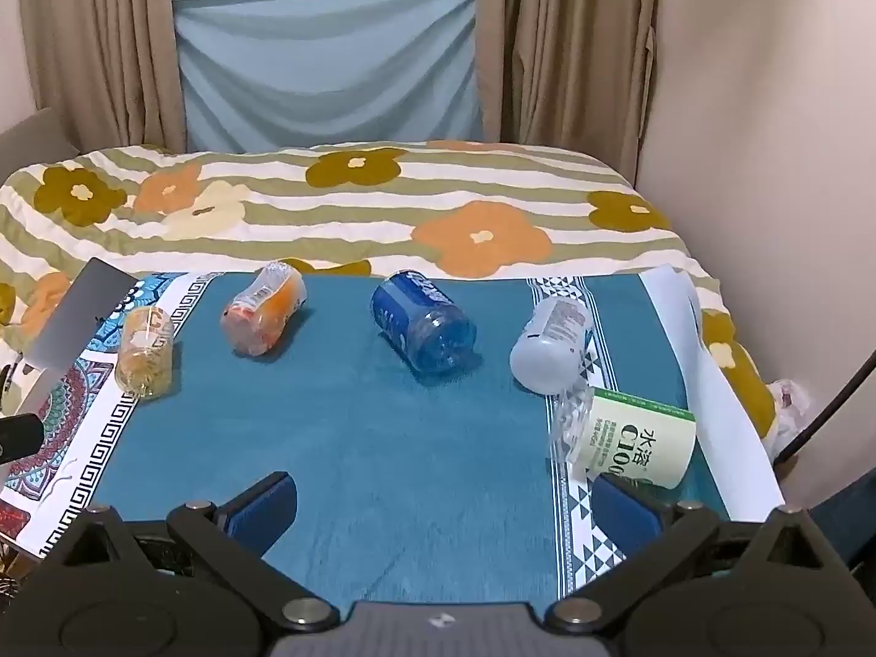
> Which object has the greater depth, the pale grey cup near (x=548, y=341) or the green-labelled cup near (x=631, y=435)? Format: JSON
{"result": "pale grey cup"}
> Longest side of the blue cup near (x=421, y=324) — how long, in m? Format: JSON
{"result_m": 0.105}
> The blue cup near (x=421, y=324): how wide, in m? Format: JSON
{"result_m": 0.064}
